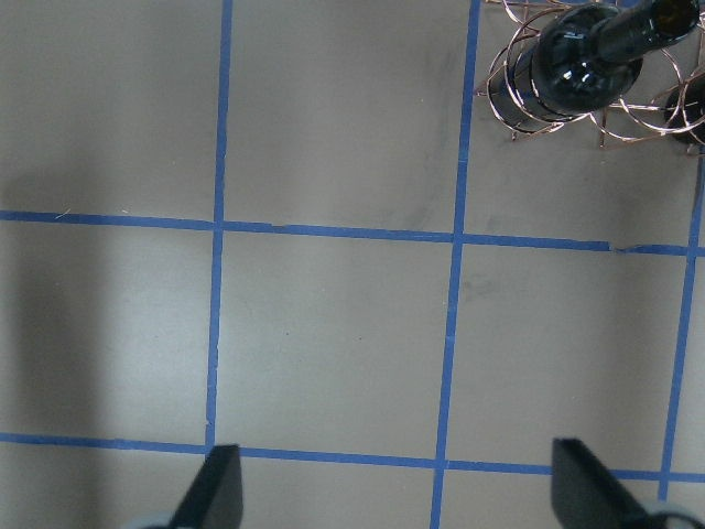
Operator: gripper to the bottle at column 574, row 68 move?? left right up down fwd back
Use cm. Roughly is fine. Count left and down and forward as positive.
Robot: -13, -17, +19
